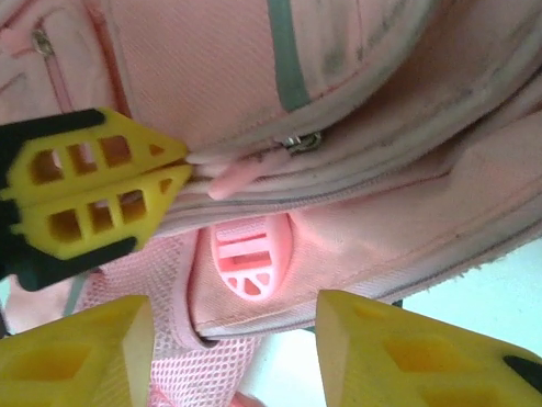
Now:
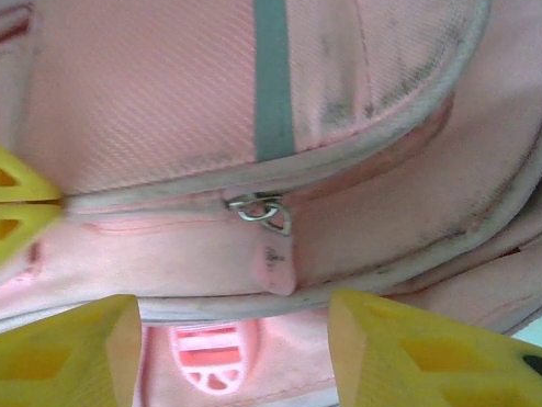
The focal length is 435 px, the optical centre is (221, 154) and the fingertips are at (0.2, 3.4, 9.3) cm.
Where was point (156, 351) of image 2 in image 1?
[198, 261]
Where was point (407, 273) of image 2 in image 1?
[410, 143]
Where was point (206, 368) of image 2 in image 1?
[241, 273]
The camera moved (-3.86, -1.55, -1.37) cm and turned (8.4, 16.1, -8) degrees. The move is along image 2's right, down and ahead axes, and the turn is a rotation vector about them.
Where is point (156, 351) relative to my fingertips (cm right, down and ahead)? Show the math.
Match in image 1: (198, 261)
Lens distortion: small
Without the rotation = (198, 261) rotated by (-8.4, -16.1, 8) degrees = (44, 327)
Shift in x = 44 − 156 = -112 px
Pixels from centre = 44 − 221 = -177 px
Depth = (focal length × move right − pixels from centre × move ahead) / shift = (435 × (-3.86) − (-177) × (-1.37)) / (-112) = (-1679.1 − 242.49) / (-112) = -1921.59 / (-112) = 17.2 cm
Right of the camera = (x − centre x) × depth / focal length = (156 − 221) × 17.2 / 435 = -2.6 cm
Down from the camera = (y − centre y) × depth / focal length = (351 − 154) × 17.2 / 435 = 7.8 cm
From the fingertips = (right, down, depth) − fingertips = (-2.6, 7.8, 17.2) − (0.2, 3.4, 9.3) = (-2.8, 4.4, 7.9) cm
If I closed now, would that point be between the fingertips? no
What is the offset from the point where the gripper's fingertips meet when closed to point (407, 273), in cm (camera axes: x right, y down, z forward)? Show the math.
Match in image 1: (410, 143)
Lens distortion: small
Without the rotation = (410, 143) rotated by (-8.4, -16.1, 8) degrees = (274, 222)
Shift in x = 274 − 407 = -133 px
Pixels from centre = 274 − 221 = 53 px
Depth = (focal length × move right − pixels from centre × move ahead) / shift = (435 × (-3.86) − 53 × (-1.37)) / (-133) = (-1679.1 − (-72.61)) / (-133) = -1606.49 / (-133) = 12.1 cm
Right of the camera = (x − centre x) × depth / focal length = (407 − 221) × 12.1 / 435 = 5.2 cm
Down from the camera = (y − centre y) × depth / focal length = (273 − 154) × 12.1 / 435 = 3.3 cm
From the fingertips = (right, down, depth) − fingertips = (5.2, 3.3, 12.1) − (0.2, 3.4, 9.3) = (5.0, -0.1, 2.8) cm
If I closed now, would that point be between the fingertips? no
